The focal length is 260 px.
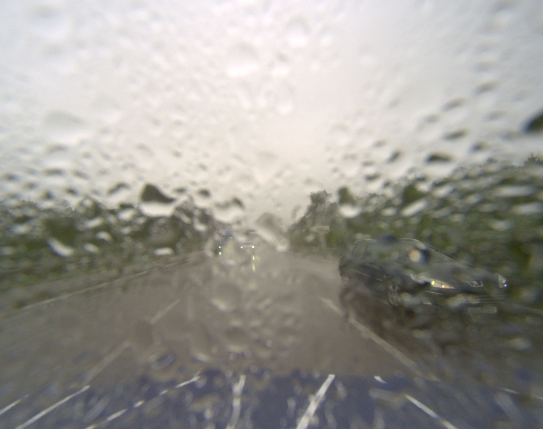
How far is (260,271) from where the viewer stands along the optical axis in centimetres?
1328

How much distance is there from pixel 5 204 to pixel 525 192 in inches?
4131

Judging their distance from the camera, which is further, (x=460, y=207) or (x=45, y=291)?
(x=460, y=207)

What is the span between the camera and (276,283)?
32.7 ft

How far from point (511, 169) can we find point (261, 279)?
1667 inches

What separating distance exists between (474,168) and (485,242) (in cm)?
4113

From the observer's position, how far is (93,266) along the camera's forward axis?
590 inches

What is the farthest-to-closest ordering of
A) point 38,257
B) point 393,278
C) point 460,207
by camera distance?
point 460,207, point 38,257, point 393,278

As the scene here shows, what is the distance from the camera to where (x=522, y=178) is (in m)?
32.6

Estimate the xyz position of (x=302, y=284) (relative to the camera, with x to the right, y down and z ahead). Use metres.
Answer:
(1.08, 2.60, 9.45)

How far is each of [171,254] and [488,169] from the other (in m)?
44.4

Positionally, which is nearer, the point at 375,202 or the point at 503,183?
the point at 503,183

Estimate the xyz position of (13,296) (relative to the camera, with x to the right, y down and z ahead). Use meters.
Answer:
(-9.24, 2.90, 8.10)

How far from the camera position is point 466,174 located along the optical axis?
126ft

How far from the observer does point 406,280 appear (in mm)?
6765

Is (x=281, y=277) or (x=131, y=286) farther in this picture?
(x=281, y=277)

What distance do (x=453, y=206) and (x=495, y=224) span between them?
36.3m

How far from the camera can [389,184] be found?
5659 cm

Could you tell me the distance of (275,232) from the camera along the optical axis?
328 cm

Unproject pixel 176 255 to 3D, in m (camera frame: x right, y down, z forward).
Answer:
(-12.36, 5.35, 32.18)

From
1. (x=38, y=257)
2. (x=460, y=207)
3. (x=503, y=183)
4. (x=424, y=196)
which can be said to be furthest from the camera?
(x=424, y=196)

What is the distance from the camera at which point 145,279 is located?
11.5m

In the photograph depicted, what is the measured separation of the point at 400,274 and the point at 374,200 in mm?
71392
